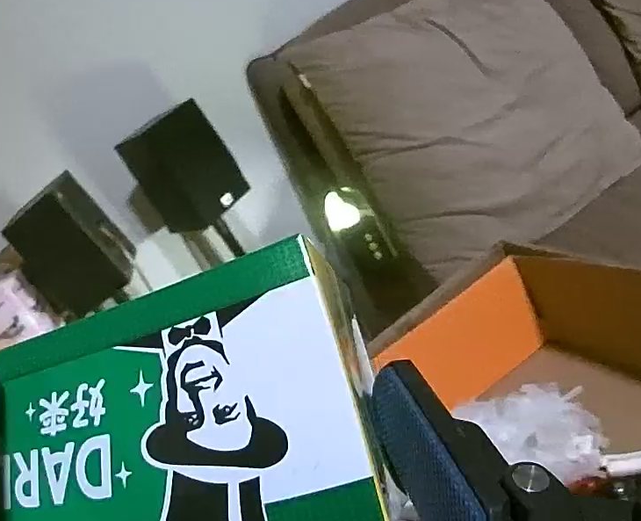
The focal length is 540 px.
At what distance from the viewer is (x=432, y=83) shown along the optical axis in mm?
917

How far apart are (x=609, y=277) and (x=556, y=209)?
55.1cm

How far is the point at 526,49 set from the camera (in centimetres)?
92.2

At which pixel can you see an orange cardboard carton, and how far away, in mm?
(639, 330), 351 mm

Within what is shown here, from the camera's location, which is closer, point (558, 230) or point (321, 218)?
point (558, 230)

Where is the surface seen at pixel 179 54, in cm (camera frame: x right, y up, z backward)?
(-29.8, 45.4, -110.4)

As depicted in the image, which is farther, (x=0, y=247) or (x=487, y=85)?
(x=0, y=247)

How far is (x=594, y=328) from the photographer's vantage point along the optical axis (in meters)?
0.406

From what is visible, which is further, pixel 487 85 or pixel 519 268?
pixel 487 85

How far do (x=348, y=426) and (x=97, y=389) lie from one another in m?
0.051

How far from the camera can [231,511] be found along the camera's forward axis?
89 mm

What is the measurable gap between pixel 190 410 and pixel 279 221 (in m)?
1.166

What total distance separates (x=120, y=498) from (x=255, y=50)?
116.4 cm

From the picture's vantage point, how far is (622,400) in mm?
358

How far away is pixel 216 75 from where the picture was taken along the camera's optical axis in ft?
3.723

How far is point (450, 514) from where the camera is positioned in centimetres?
8.4

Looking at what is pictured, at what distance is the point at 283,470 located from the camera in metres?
0.090

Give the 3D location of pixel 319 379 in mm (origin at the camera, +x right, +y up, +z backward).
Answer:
(0, -21, -94)
